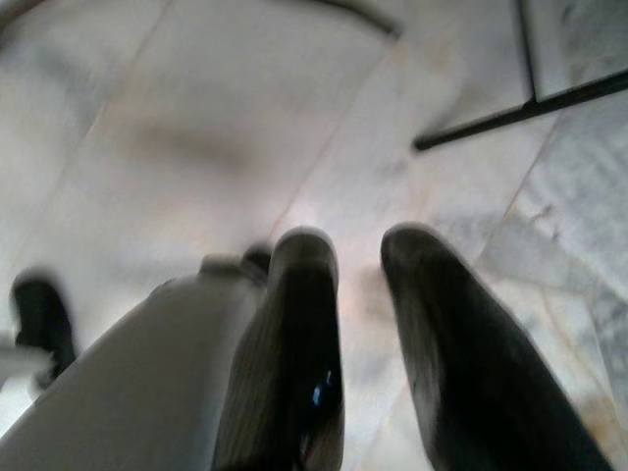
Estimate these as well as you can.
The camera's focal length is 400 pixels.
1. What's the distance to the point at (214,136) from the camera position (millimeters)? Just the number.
607
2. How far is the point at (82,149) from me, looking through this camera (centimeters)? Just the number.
59.9
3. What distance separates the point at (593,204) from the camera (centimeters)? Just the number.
67.4
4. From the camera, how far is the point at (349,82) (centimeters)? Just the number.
61.8
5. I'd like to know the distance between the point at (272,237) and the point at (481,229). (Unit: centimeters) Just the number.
34.8
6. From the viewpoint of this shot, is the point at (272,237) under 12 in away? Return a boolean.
false
